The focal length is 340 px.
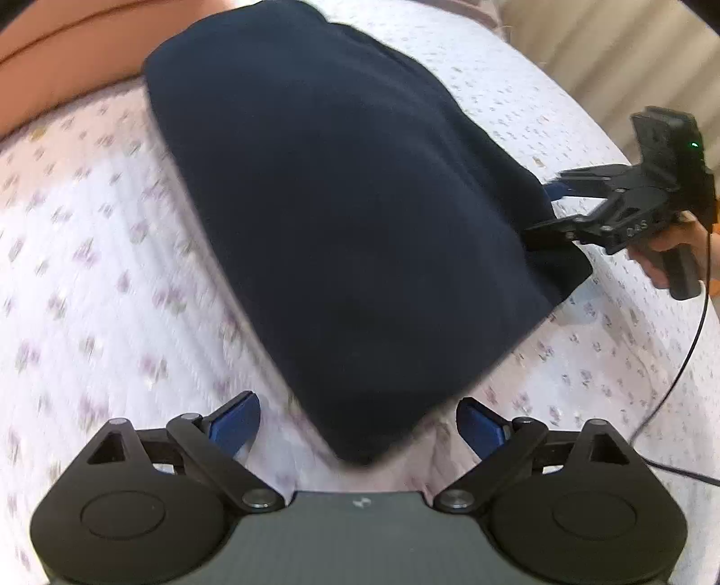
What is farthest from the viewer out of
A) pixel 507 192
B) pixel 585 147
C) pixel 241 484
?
pixel 585 147

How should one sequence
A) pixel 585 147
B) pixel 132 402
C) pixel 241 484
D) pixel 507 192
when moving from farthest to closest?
pixel 585 147 → pixel 507 192 → pixel 132 402 → pixel 241 484

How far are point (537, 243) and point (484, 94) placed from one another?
298mm

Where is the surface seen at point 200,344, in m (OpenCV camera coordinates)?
(-0.084, 0.016, 0.163)

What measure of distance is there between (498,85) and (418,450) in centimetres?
56.7

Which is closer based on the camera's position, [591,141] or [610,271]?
[610,271]

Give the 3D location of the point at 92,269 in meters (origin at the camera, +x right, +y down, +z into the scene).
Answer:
(-0.161, -0.027, 0.154)

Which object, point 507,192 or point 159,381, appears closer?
point 159,381

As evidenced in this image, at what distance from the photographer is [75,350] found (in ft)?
0.441

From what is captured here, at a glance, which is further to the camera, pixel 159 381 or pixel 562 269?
pixel 562 269

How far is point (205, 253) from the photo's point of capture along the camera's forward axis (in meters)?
0.184

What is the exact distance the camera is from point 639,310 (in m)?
0.342

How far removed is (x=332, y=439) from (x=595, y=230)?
0.231 meters

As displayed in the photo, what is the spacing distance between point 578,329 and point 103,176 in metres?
0.419

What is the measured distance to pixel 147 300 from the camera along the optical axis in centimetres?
16.2

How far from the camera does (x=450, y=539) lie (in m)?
0.047

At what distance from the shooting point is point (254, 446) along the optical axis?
0.493 feet

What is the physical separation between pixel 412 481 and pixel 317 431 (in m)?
0.061

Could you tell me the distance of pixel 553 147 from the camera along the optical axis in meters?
0.393

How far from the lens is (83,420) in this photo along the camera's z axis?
0.400 ft

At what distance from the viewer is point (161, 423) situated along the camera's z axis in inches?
5.47

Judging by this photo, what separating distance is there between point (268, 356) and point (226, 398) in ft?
0.105

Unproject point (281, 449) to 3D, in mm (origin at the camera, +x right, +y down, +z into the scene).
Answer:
(-38, 67, 154)
